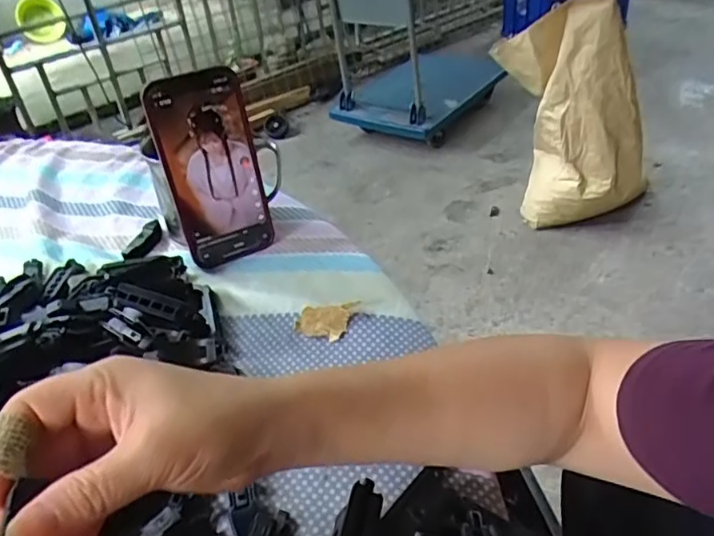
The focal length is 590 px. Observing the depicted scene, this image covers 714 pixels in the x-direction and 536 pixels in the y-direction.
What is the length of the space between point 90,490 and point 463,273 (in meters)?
1.628

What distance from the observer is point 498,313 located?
162.6 cm

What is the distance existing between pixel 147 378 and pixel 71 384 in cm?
2.9

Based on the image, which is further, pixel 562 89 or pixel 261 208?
pixel 562 89

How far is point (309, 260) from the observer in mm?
521

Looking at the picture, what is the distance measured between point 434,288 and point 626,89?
812mm

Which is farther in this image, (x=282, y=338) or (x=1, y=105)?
(x=1, y=105)

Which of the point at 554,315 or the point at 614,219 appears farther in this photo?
the point at 614,219

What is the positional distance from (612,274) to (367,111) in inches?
49.79

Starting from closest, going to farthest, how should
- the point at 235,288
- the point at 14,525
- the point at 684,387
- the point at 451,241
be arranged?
the point at 14,525
the point at 684,387
the point at 235,288
the point at 451,241

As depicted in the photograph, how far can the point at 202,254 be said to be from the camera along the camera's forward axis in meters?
0.518

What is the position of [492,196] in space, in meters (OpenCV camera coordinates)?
(0.509, -0.268, 2.214)

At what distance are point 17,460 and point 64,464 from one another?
2.7cm

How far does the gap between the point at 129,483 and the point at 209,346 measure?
0.575 feet

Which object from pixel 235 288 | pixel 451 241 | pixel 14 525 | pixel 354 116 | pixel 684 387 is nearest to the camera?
pixel 14 525

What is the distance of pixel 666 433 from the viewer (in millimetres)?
288

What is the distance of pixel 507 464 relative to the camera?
0.328m

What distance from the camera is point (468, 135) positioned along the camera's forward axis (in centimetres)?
253.1

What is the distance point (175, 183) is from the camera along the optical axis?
0.491 metres

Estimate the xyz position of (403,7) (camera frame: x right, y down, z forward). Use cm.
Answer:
(17.0, -95.4, 216.8)

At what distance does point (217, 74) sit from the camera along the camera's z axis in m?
0.472

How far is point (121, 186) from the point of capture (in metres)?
0.646

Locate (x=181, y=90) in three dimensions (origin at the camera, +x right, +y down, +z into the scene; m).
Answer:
(-0.137, -0.139, 0.463)
